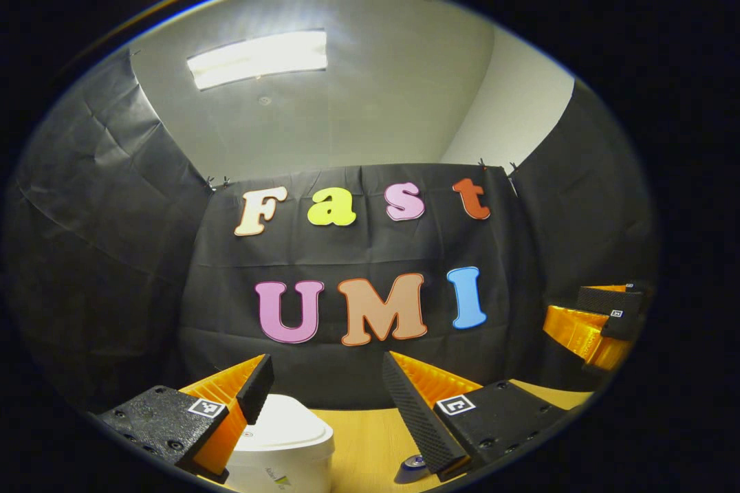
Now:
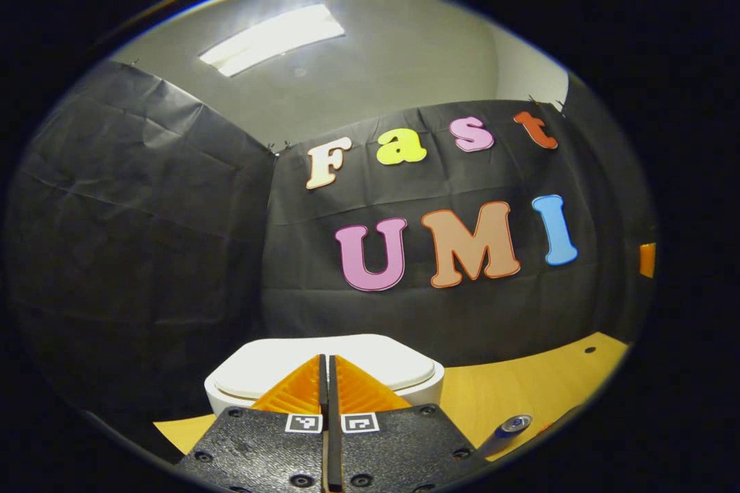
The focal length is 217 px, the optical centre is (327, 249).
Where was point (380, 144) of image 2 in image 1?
[313, 202]
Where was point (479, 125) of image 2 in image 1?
[415, 192]
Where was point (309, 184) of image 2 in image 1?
[237, 230]
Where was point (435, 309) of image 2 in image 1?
[346, 362]
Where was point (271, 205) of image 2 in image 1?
[198, 243]
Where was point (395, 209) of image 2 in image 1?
[315, 271]
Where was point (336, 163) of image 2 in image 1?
[267, 214]
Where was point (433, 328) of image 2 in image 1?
[343, 380]
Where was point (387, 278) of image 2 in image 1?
[301, 334]
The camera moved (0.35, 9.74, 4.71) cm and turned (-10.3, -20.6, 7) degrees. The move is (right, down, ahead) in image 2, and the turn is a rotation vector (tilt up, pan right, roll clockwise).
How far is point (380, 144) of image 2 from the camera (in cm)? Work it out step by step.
In image 1: (313, 202)
Lens distortion: too large to triangulate
Estimated depth ~ 87.1 cm
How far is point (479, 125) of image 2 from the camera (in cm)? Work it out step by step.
In image 1: (415, 192)
Lens distortion: too large to triangulate
Estimated depth ~ 62.2 cm
